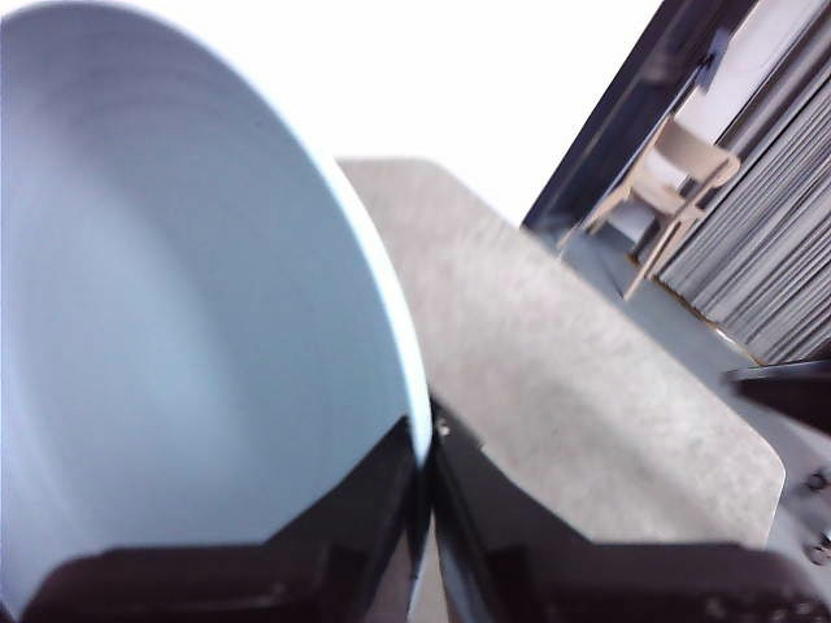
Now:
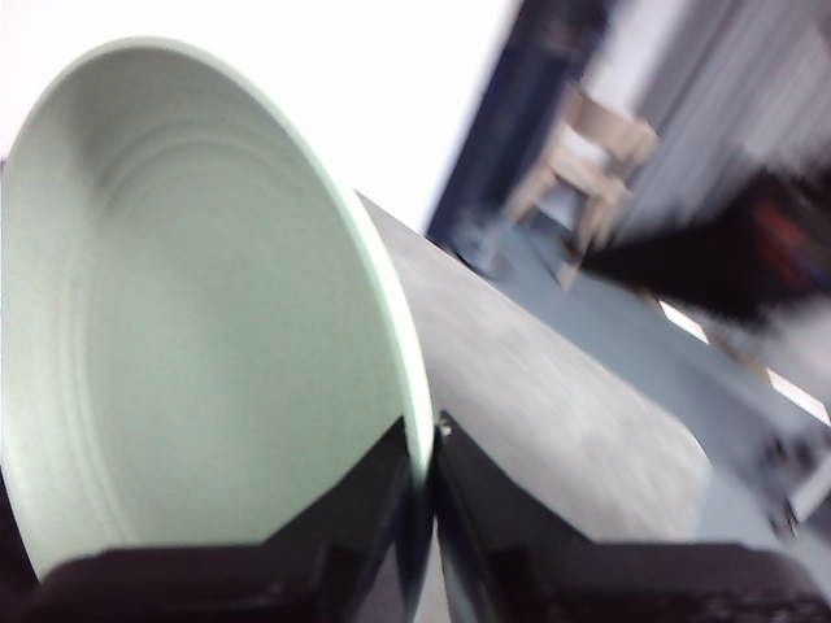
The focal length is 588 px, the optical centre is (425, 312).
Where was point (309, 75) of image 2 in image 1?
[460, 101]
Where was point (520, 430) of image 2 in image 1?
[637, 430]
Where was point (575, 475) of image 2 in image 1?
[683, 474]
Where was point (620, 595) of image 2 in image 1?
on the gripper
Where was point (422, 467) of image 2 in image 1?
moved
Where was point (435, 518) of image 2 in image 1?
on the gripper
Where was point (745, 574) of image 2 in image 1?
on the gripper
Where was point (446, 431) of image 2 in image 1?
on the gripper
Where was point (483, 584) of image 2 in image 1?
on the gripper
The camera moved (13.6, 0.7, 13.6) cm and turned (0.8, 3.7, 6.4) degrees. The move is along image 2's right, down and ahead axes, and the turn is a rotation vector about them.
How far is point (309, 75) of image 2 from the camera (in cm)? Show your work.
Same point in image 1: (460, 101)
Lens distortion: small
Without the rotation = (460, 101) rotated by (-0.8, -3.7, -6.4) degrees = (399, 110)
Disparity in x = 399 - 309 = 90 px
Pixels from centre = 399 - 425 = -26 px
Depth = (focal length * move right - pixels from centre * move ahead) / disparity = (588 * 13.6 - (-26) * 13.6) / 90 = (7996.8 - (-353.6)) / 90 = 8350.4 / 90 = 92.8 cm
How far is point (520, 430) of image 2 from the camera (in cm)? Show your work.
Same point in image 1: (637, 430)
Lens distortion: small
Without the rotation = (637, 430) rotated by (-0.8, -3.7, -6.4) degrees = (608, 414)
Disparity in x = 608 - 520 = 88 px
Pixels from centre = 608 - 425 = 183 px
Depth = (focal length * move right - pixels from centre * move ahead) / disparity = (588 * 13.6 - 183 * 13.6) / 88 = (7996.8 - 2488.8) / 88 = 5508 / 88 = 62.6 cm
